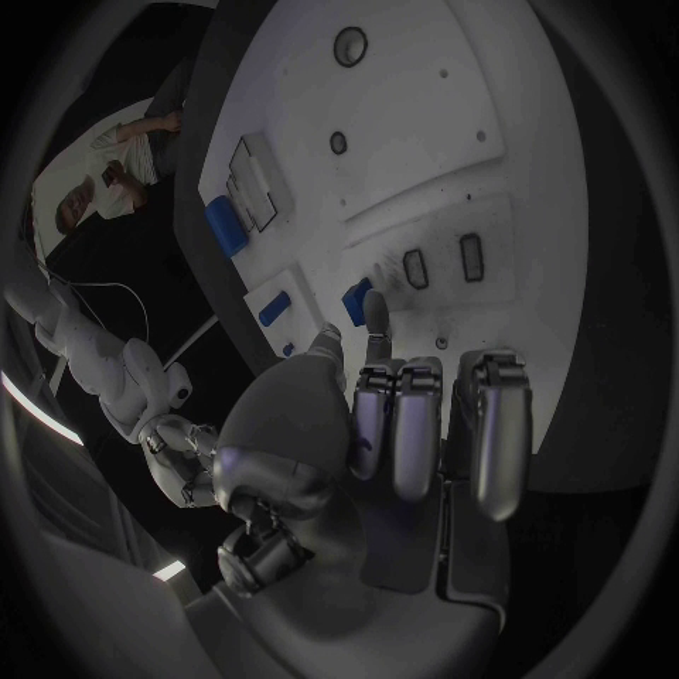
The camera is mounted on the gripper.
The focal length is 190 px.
> Checking: how far is point <354, 193> from my camera right now? Say it as you would aloud.
Eleven centimetres.
> From where this photo was taken, how far away is point <399, 253>? Say it as you would aloud.
Twelve centimetres.
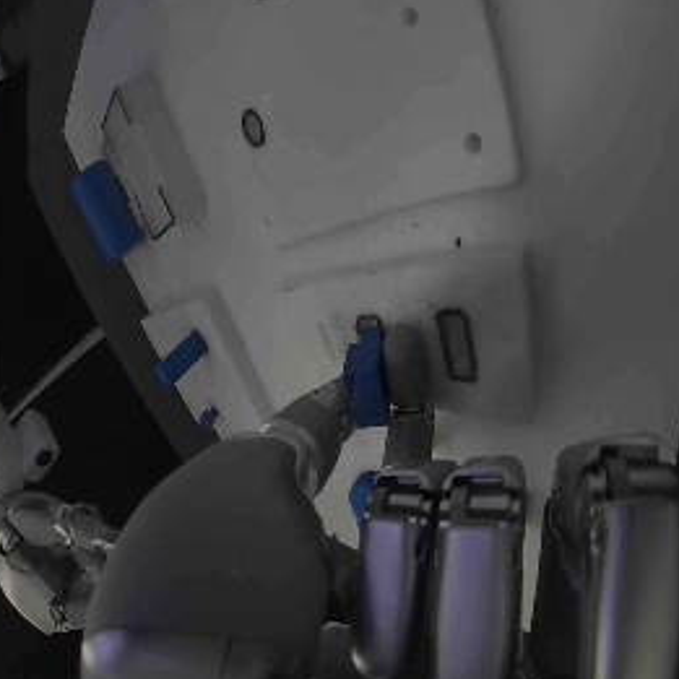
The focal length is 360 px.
> Checking: how far is point <162, 183> from my camera right now? Say it as you would aloud.
Seventeen centimetres.
> From where this photo was taken, how far away is point <266, 282>? Say it as you would aloud.
Eighteen centimetres.
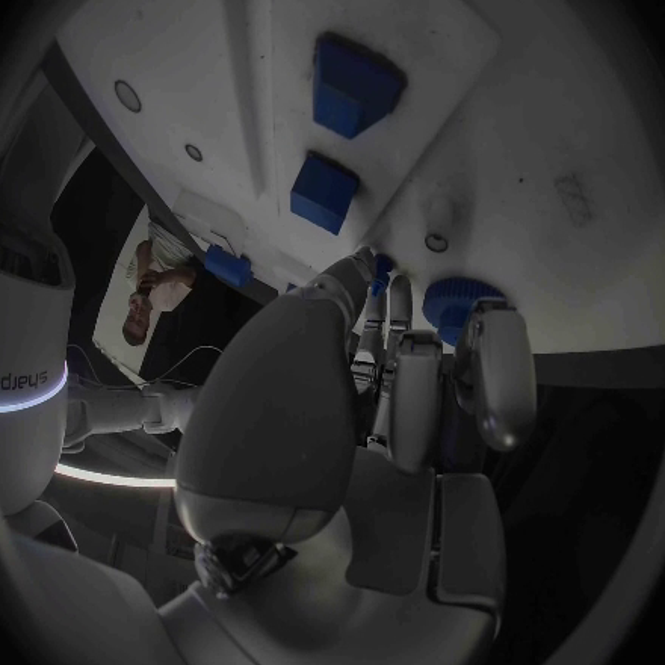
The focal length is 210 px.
> Checking: how far is point <482, 292> from my camera right now? Say it as you would aloud.
Ten centimetres.
> From where this photo was taken, how far away is point <436, 135>? Say it as you would aloud.
Five centimetres.
